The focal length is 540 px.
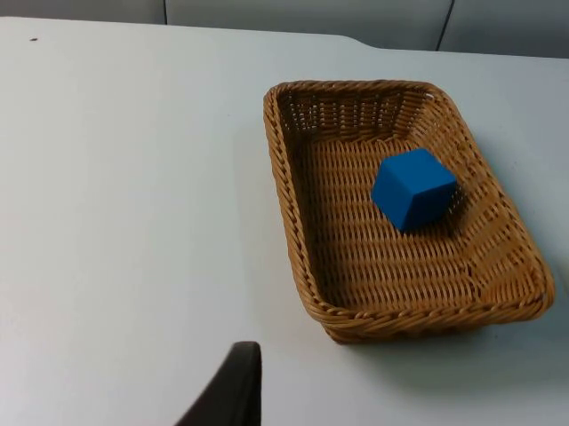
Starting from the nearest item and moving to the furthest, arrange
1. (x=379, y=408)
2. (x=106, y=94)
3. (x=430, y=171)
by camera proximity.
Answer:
(x=379, y=408) < (x=430, y=171) < (x=106, y=94)

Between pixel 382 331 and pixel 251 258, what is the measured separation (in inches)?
6.09

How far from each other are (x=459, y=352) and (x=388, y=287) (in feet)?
0.256

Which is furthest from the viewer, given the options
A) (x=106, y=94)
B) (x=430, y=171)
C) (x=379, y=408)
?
(x=106, y=94)

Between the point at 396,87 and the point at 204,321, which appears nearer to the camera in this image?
the point at 204,321

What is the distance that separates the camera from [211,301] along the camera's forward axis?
464 mm

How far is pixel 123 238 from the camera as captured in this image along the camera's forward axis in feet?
1.643

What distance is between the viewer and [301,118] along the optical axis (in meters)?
0.591

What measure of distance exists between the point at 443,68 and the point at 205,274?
46.1 centimetres

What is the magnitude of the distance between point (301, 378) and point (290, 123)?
0.916 ft

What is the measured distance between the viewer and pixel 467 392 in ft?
1.406

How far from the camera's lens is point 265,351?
0.437 m

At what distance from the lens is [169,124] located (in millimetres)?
615

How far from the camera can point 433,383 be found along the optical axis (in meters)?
0.431

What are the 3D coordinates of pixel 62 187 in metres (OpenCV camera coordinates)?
(-0.220, -0.034, 0.537)

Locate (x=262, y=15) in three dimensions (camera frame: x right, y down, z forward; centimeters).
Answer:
(-3.7, -30.4, 80.2)

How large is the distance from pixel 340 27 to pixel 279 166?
0.411 meters

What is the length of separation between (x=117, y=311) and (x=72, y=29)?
45.6cm

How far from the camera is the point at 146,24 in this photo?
0.753 m

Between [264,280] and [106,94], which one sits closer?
[264,280]

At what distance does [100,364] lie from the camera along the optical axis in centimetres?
41.8

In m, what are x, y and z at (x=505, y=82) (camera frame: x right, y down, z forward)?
(0.289, -0.187, 0.732)

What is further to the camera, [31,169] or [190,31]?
[190,31]
